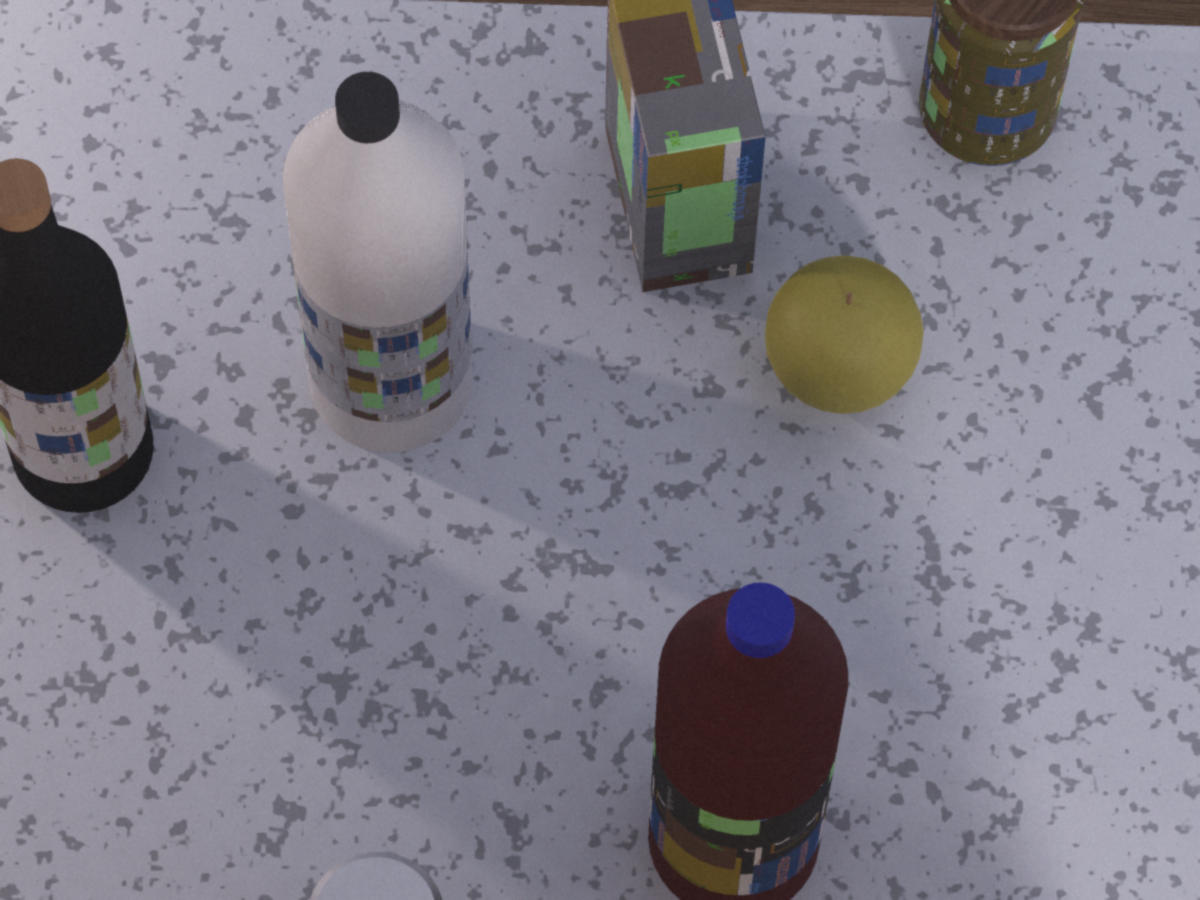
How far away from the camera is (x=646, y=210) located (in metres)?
2.17

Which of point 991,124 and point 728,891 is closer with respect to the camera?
point 728,891

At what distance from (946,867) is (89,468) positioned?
486 millimetres

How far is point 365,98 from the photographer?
1955 mm

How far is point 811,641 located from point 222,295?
50.2 cm

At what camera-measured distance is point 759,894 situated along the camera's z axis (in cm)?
208.7

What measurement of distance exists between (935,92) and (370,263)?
15.36 inches

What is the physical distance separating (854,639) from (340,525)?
27.7 centimetres

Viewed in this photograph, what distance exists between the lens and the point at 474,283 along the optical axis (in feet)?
7.42

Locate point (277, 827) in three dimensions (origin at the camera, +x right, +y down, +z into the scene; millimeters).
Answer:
(-165, 193, 2137)

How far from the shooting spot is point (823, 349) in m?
2.17

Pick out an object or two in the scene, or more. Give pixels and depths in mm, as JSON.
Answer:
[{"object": "box", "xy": [683, 138], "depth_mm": 2121}]

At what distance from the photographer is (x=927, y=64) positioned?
2252mm

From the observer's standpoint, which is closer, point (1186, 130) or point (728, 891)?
point (728, 891)

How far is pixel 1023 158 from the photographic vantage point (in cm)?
228.9

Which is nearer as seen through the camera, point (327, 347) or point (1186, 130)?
point (327, 347)

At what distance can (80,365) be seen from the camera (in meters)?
2.05

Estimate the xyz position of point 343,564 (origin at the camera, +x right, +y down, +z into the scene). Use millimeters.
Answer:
(-135, 60, 2196)
